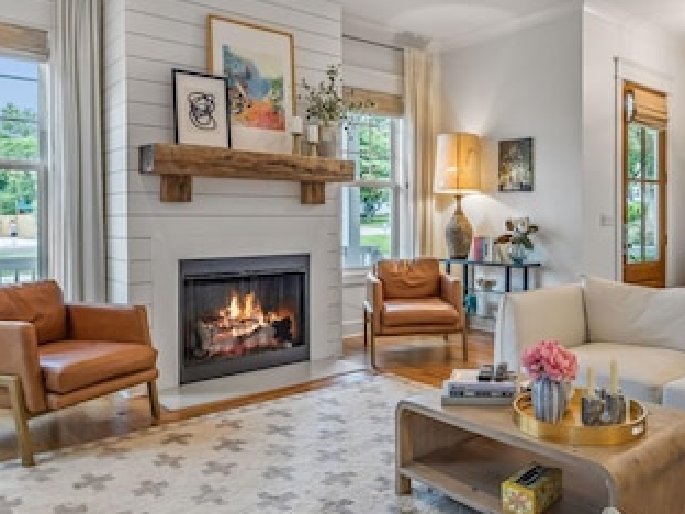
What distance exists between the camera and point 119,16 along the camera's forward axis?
412 centimetres

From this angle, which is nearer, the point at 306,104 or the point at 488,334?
the point at 306,104

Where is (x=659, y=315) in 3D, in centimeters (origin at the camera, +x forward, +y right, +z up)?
(305, 165, -31)

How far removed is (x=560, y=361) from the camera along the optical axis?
1.94 m

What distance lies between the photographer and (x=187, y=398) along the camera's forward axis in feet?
13.3

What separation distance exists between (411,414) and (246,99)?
2.76m

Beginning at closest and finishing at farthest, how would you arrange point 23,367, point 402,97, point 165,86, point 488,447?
point 488,447 → point 23,367 → point 165,86 → point 402,97

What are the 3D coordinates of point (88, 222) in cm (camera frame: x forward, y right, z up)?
(430, -151, 22)

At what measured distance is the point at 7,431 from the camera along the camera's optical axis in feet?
12.0

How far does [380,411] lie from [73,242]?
2.18 meters

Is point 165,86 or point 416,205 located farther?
point 416,205

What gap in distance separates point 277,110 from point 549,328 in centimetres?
249

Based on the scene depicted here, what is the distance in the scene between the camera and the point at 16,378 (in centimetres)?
318

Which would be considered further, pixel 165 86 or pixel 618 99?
pixel 618 99

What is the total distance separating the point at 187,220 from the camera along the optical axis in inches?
169

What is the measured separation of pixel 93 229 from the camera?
4.32 metres

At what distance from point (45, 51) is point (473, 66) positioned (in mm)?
3469

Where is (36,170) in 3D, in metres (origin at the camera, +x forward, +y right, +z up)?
(4.38, -1.84, 0.55)

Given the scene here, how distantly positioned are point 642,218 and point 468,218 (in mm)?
1642

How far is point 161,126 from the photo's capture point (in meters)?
4.20

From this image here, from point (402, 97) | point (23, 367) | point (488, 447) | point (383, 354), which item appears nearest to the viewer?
point (488, 447)

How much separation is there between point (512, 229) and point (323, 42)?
221 cm

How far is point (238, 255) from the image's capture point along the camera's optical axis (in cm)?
450
